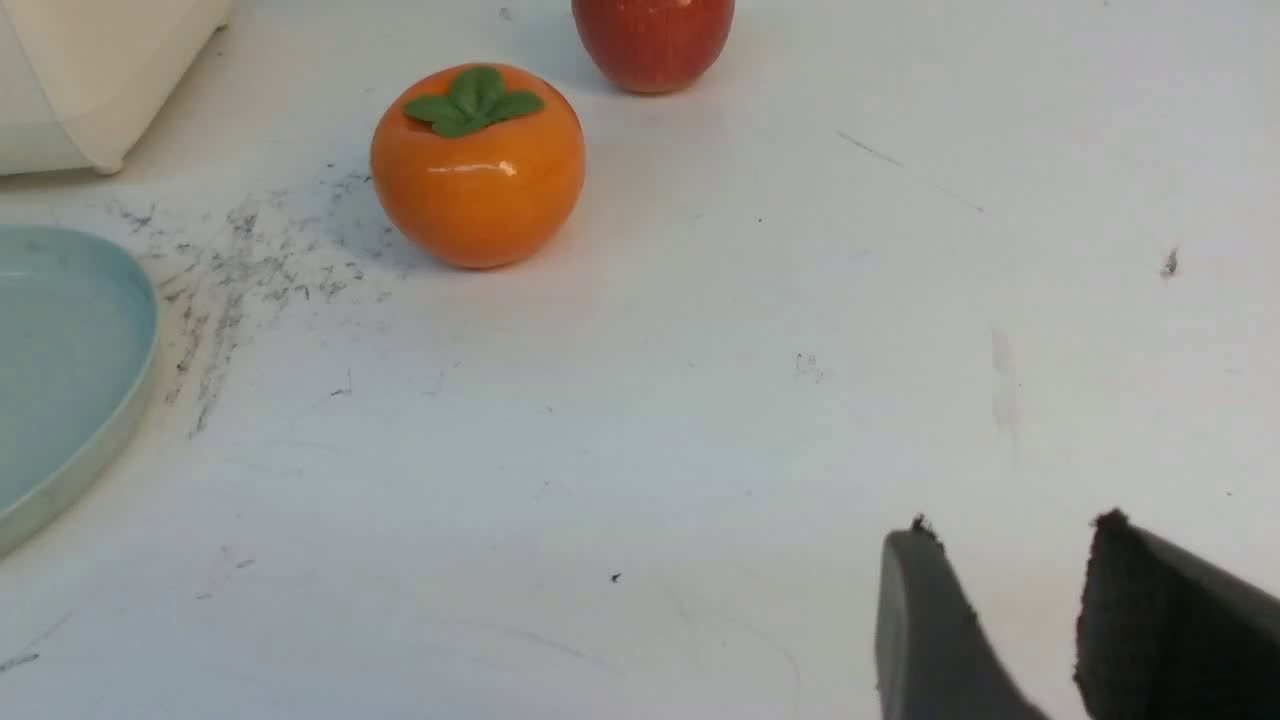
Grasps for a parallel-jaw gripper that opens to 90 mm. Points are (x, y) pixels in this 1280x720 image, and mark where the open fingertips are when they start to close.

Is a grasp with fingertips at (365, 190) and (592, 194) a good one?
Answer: Yes

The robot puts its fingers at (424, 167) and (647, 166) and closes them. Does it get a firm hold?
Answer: No

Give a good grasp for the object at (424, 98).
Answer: [[366, 194], [594, 159]]

